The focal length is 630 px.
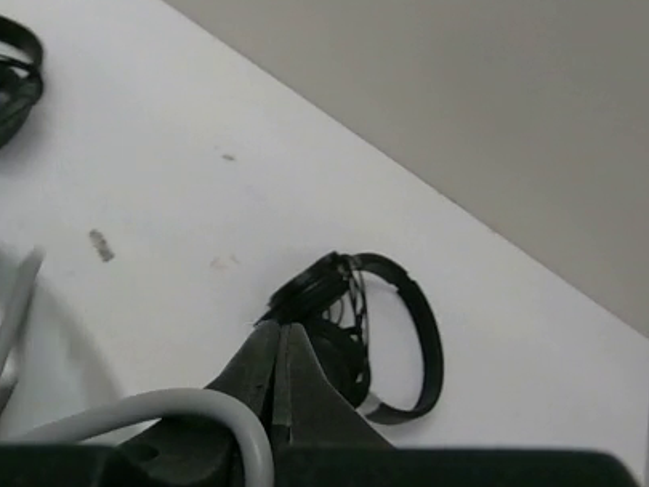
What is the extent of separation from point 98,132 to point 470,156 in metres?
0.383

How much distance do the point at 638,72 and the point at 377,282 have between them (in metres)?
0.299

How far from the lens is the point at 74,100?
58.3 cm

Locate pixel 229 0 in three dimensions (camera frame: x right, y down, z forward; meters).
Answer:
(-0.103, -0.263, 0.682)

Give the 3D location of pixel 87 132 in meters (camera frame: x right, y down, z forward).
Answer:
(-0.217, -0.102, 0.570)

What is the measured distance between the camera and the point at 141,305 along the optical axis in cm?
49.9

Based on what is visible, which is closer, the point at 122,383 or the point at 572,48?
the point at 122,383

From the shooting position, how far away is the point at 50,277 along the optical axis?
1.571 ft

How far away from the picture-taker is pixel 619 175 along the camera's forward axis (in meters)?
0.633

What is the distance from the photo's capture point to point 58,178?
0.531 meters

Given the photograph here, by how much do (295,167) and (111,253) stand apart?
224 millimetres

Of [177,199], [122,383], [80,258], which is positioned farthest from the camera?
[177,199]

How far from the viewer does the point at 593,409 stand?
0.652 m

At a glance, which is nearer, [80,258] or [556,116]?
[80,258]

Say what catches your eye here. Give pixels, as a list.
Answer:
- cable (255, 462)

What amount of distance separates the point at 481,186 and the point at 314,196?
0.639ft

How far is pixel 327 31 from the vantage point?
659mm

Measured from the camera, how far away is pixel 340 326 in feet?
1.707
